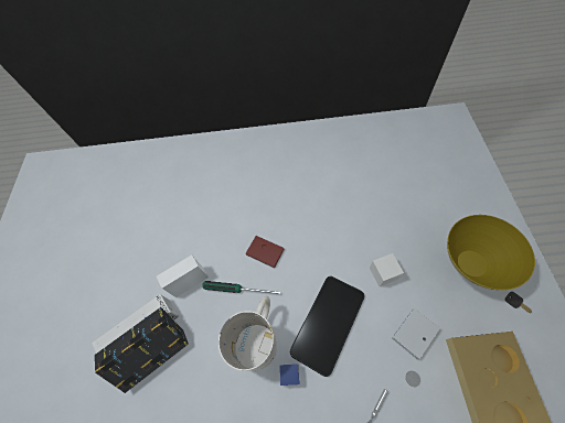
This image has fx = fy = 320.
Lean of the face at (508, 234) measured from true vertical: 25 deg
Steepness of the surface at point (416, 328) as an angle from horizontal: 0 deg
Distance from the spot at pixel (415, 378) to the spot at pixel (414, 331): 0.072 m
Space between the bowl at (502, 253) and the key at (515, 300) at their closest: 0.036 m
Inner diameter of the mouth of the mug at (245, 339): 0.078 m
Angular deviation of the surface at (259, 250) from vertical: 87 deg
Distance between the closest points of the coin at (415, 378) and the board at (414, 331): 0.019 m
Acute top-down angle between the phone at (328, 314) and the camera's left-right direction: 61 deg
